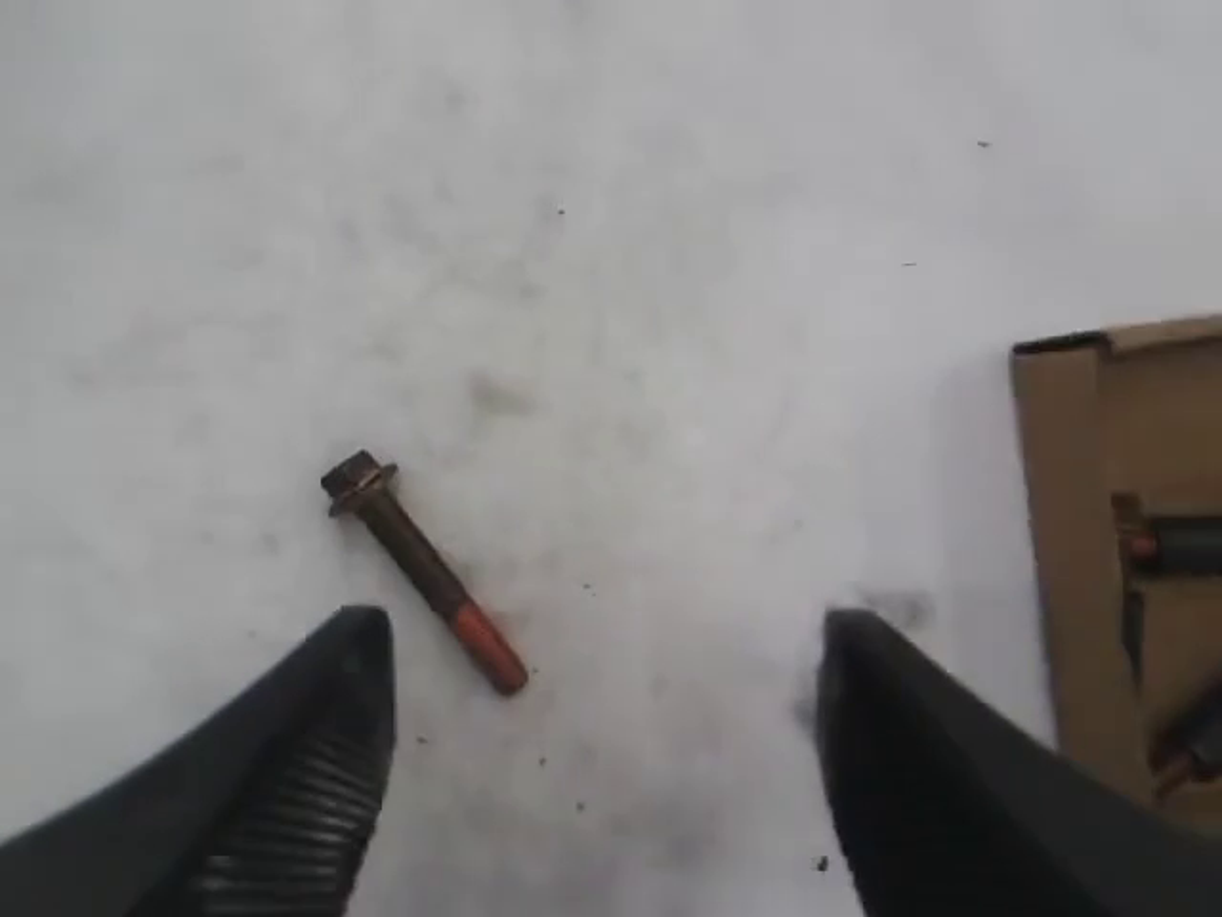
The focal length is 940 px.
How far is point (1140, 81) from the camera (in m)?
0.30
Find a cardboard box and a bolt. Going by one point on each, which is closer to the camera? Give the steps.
Cardboard box: pixel (1127, 554), depth ≈ 28.3 cm
Bolt: pixel (424, 568), depth ≈ 24.2 cm
Depths: 24.2 < 28.3
Answer: bolt
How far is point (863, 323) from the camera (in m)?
0.28
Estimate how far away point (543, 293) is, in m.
0.26
